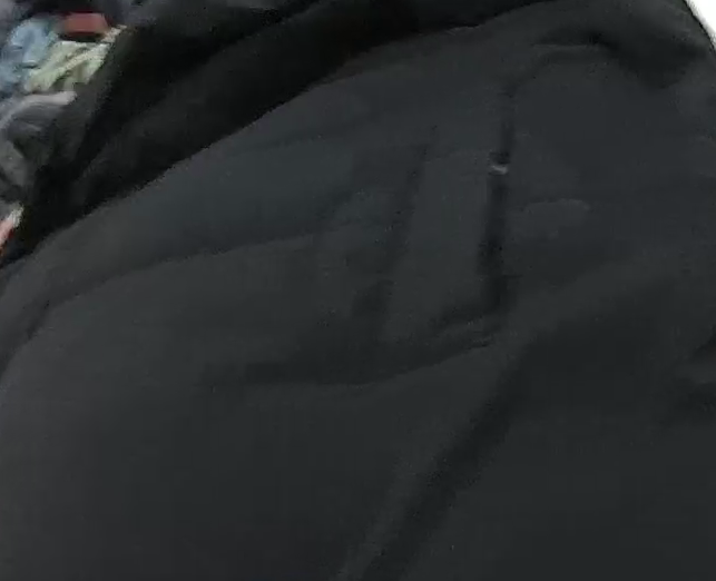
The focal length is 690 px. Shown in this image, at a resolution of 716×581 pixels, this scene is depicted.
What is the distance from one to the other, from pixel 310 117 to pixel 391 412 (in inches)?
6.21

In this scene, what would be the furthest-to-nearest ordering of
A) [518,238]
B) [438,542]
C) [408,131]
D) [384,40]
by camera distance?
[384,40] > [408,131] > [518,238] > [438,542]

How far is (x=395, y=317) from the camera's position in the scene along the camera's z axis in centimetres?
14.6

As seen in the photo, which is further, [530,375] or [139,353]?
[139,353]

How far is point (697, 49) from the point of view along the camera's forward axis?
0.559ft

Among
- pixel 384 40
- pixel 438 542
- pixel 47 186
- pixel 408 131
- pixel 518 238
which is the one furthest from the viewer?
pixel 47 186

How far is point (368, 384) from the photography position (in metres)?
0.137

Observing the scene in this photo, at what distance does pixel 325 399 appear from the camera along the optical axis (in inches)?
5.44

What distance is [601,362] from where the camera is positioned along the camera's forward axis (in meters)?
0.119

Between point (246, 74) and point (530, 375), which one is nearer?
point (530, 375)

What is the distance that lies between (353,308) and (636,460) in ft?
0.236

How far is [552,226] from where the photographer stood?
0.147 m

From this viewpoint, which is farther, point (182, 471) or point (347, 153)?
point (347, 153)

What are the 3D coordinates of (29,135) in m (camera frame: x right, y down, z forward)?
(-0.959, -0.475, 1.791)

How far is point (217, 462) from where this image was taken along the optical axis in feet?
0.451

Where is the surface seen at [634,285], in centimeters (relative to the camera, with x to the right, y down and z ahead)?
(5.3, -0.2, 12.4)

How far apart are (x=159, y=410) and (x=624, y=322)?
104 mm

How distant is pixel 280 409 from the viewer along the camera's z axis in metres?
0.141

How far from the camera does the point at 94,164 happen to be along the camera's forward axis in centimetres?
41.0

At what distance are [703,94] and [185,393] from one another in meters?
0.151

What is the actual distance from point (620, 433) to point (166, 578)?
0.093 metres

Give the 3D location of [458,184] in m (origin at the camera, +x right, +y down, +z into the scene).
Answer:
(0.025, -0.027, 0.173)

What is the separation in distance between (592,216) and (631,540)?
0.248 feet
